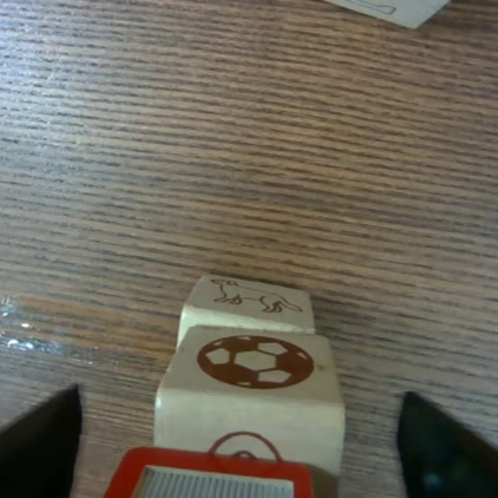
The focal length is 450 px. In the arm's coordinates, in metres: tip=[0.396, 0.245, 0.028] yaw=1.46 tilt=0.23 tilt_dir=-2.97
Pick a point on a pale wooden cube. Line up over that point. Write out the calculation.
Pale wooden cube: pixel (230, 302)
Where the gripper would land: (238, 412)
Gap right in the picture ≈ -0.003 m
Gap up in the picture ≈ 0.018 m
Picture right, in the arm's axes = (cos(yaw), sin(yaw)) = (cos(1.46), sin(1.46)) = (0.111, 0.994)
Picture up, in the arm's axes = (-sin(yaw), cos(yaw)) = (-0.994, 0.111)
Move = gap right × picture right + gap up × picture up = -0.003 × (0.111, 0.994) + 0.018 × (-0.994, 0.111) = (-0.018, -0.001) m
New position = tip + move = (0.396, 0.245) + (-0.018, -0.001) = (0.378, 0.244) m
Length of the move = √((-0.018)² + (-0.001)²) = 0.018 m
Lined up before moving (within 0.02 m)? 0.018 < 0.02, so yes
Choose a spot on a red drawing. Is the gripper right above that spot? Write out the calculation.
Red drawing: pixel (253, 361)
Where the gripper would land: (238, 412)
Gap right in the picture ≈ 0.003 m
Gap up in the picture ≈ 0.014 m
Picture right, in the arm's axes = (cos(yaw), sin(yaw)) = (cos(1.46), sin(1.46)) = (0.111, 0.994)
Picture up, in the arm's axes = (-sin(yaw), cos(yaw)) = (-0.994, 0.111)
Move = gap right × picture right + gap up × picture up = 0.003 × (0.111, 0.994) + 0.014 × (-0.994, 0.111) = (-0.014, 0.005) m
New position = tip + move = (0.396, 0.245) + (-0.014, 0.005) = (0.382, 0.250) m
Length of the move = √((-0.014)² + 0.005²) = 0.015 m
Lined up (within 0.02 m)? 0.015 < 0.02, so yes
